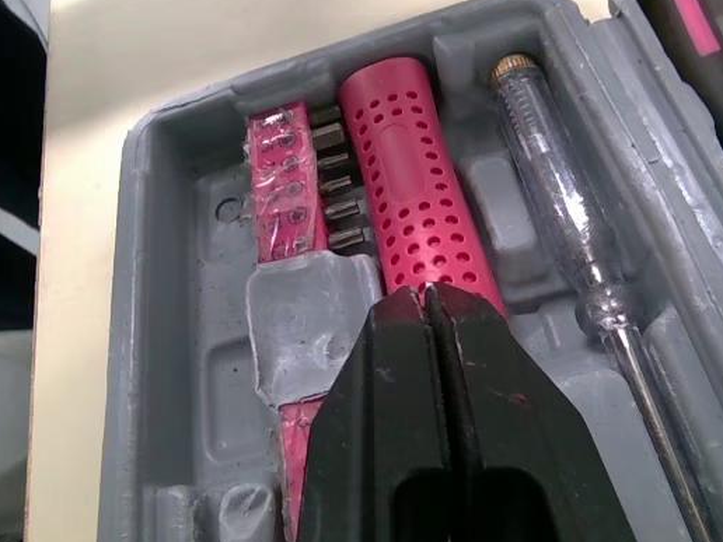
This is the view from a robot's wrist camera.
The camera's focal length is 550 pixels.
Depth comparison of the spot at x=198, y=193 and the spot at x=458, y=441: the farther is the spot at x=198, y=193.
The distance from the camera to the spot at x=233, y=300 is 13.1 centimeters.
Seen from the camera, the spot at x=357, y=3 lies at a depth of 16.6 centimeters.
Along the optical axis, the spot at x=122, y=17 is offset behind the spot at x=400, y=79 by 7.5 centimeters.
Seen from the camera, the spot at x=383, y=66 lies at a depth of 13.1 centimeters.
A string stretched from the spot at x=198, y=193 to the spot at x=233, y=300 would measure 3.6 centimeters.
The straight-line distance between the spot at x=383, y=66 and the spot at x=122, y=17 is 12.7 centimeters.
